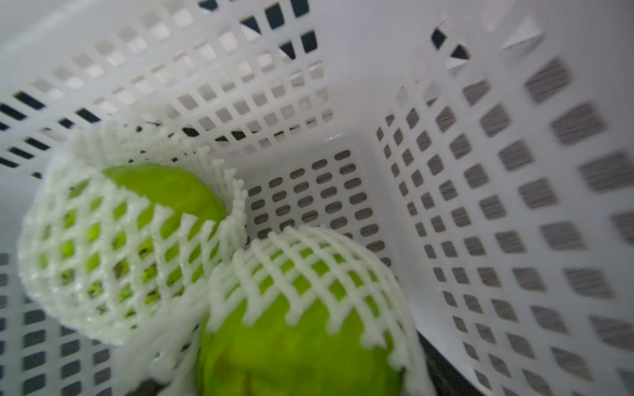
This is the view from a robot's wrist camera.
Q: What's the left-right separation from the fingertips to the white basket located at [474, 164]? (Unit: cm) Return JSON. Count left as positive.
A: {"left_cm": -5.3}
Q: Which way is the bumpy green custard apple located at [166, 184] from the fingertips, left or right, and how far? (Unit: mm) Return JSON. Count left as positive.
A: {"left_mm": 56}
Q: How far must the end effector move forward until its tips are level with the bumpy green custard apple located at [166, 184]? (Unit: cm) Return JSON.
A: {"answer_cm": 1.8}
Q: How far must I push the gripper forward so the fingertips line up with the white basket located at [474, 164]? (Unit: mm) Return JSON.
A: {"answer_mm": 5}
